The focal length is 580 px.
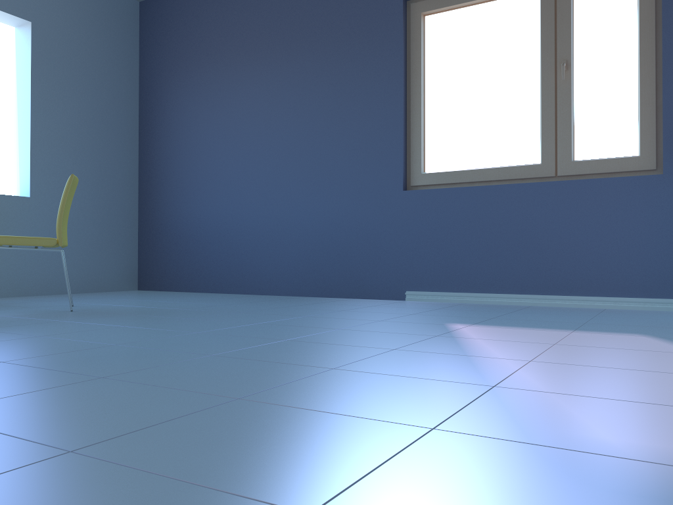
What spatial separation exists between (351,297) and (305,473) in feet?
10.7

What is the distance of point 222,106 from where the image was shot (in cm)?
457

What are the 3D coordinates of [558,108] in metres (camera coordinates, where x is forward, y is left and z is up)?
(3.35, -1.28, 0.83)

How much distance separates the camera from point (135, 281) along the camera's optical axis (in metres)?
5.00

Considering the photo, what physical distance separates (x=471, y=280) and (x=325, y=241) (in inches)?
42.1

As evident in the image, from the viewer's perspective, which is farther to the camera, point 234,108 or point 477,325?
point 234,108

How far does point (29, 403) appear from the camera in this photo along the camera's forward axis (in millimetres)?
1063

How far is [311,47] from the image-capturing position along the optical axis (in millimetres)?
4157

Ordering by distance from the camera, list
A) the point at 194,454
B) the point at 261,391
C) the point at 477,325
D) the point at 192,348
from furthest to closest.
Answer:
the point at 477,325
the point at 192,348
the point at 261,391
the point at 194,454

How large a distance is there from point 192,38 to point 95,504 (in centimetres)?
467

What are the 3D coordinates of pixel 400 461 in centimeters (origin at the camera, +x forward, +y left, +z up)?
(76, -8, -27)

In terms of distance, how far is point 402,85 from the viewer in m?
3.80

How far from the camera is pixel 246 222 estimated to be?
4.43 m

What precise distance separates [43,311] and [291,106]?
7.19 ft

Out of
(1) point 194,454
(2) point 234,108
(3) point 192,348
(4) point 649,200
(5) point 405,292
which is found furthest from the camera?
(2) point 234,108

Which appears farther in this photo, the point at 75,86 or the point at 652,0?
the point at 75,86

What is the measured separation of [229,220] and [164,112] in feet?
3.85

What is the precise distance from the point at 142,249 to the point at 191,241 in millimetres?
567

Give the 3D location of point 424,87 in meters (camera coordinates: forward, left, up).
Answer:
(3.81, -0.57, 1.08)

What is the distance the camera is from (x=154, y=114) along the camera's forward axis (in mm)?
4944

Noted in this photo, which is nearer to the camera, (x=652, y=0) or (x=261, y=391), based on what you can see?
(x=261, y=391)

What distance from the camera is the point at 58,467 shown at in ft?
2.42

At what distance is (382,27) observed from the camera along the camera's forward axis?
3.87m
